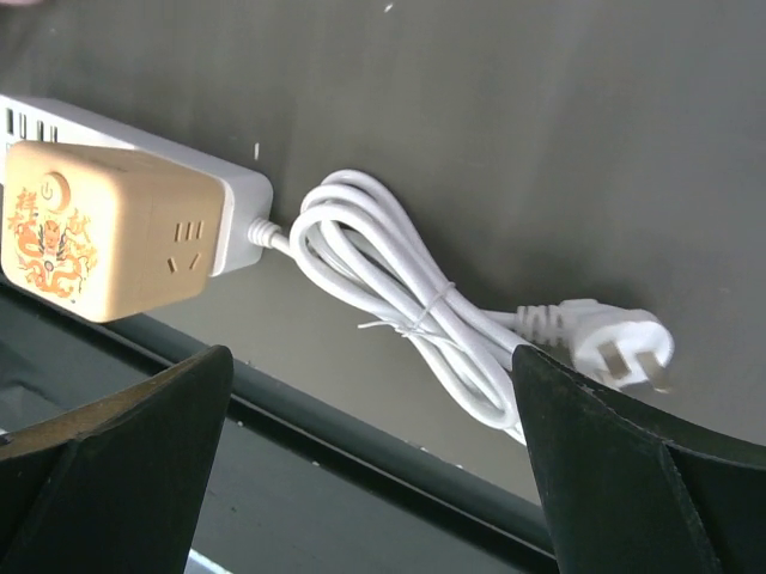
To reach the beige cube plug, the hand has to go left.
Measured along the approach axis, the fingertips are short of the beige cube plug by 0.04 m.
